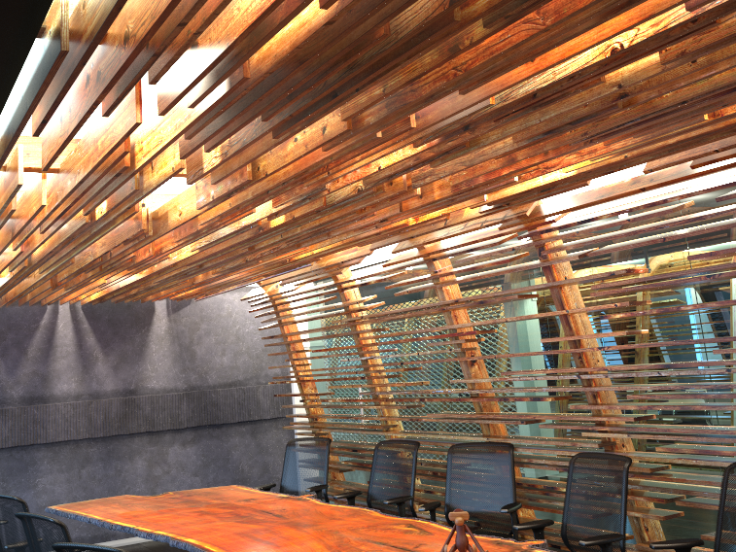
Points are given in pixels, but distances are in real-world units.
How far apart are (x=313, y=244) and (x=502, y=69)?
4.19 meters

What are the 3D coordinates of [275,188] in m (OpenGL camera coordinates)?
(-0.52, 0.50, -4.77)

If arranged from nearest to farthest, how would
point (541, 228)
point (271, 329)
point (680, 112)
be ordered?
1. point (680, 112)
2. point (541, 228)
3. point (271, 329)

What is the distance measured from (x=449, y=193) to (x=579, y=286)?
103 inches

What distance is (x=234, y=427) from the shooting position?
37.9 feet

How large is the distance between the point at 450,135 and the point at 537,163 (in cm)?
92

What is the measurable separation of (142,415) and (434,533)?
6093mm

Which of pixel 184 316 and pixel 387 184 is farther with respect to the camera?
pixel 184 316

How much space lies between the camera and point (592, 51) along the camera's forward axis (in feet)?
10.0

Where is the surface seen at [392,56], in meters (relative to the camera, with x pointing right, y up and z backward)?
(0.08, 0.74, -2.81)

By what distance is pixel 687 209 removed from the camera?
6618 millimetres

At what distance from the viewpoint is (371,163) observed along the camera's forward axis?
4542 mm

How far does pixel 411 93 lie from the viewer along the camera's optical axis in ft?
10.9

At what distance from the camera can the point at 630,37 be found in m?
2.91

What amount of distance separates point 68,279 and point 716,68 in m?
6.35

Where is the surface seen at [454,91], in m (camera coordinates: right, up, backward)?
(0.34, 0.71, -3.25)

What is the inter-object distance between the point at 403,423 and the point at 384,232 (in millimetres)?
3905

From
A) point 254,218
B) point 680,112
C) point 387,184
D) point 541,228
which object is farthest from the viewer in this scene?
point 541,228

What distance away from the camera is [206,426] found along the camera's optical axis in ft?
37.2

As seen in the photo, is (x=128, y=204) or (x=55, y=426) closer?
(x=128, y=204)

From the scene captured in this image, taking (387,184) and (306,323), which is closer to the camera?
(387,184)

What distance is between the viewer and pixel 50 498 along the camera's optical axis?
33.7 feet

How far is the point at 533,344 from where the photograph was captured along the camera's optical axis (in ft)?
26.8
